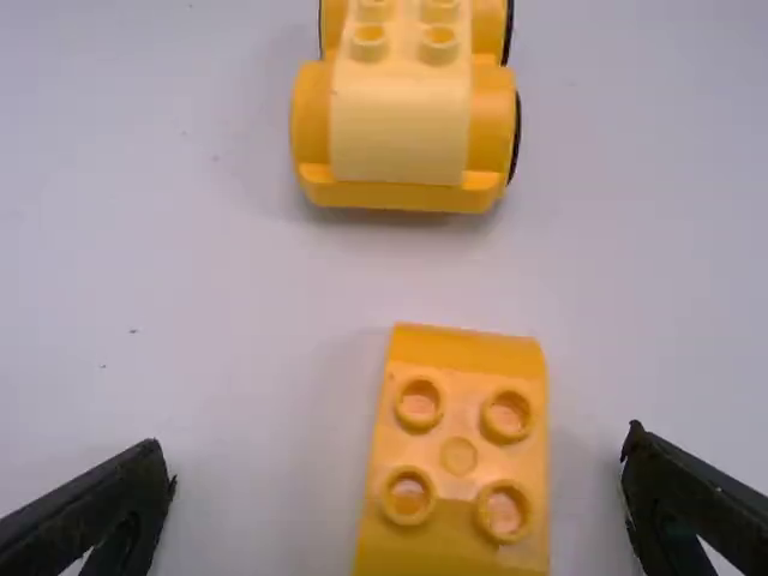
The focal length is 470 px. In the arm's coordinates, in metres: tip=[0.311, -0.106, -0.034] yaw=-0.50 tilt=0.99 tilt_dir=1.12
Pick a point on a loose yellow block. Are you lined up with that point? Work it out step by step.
Loose yellow block: at (457, 455)
Where the gripper would land if lowered straight down: (396, 462)
Gap right in the image ≈ 0.012 m
Gap up in the image ≈ -0.001 m
Image right, in the arm's axes = (cos(yaw), sin(yaw)) = (cos(-0.50), sin(-0.50)) = (0.878, -0.479)
Image up, in the arm's axes = (-sin(yaw), cos(yaw)) = (0.479, 0.878)
Move = gap right × image right + gap up × image up = 0.012 × (0.878, -0.479) + (-0.001) × (0.479, 0.878) = (0.010, -0.007) m
Goal = tip + move = (0.311, -0.106) + (0.010, -0.007) = (0.321, -0.113) m
Distance to move = √(0.010² + (-0.007)²) = 0.012 m
Lined up (within 0.02 m)? 0.012 < 0.02, so yes
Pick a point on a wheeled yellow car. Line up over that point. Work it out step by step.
Wheeled yellow car: at (403, 133)
Where the gripper would land if lowered straight down: (396, 462)
Gap right in the image ≈ 0.004 m
Gap up in the image ≈ 0.068 m
Image right, in the arm's axes = (cos(yaw), sin(yaw)) = (cos(-0.50), sin(-0.50)) = (0.878, -0.479)
Image up, in the arm's axes = (-sin(yaw), cos(yaw)) = (0.479, 0.878)
Move = gap right × image right + gap up × image up = 0.004 × (0.878, -0.479) + 0.068 × (0.479, 0.878) = (0.036, 0.058) m
Goal = tip + move = (0.311, -0.106) + (0.036, 0.058) = (0.347, -0.048) m
Distance to move = √(0.036² + 0.058²) = 0.068 m
Already lined up (within 0.02 m)? 0.068 ≥ 0.02, so no
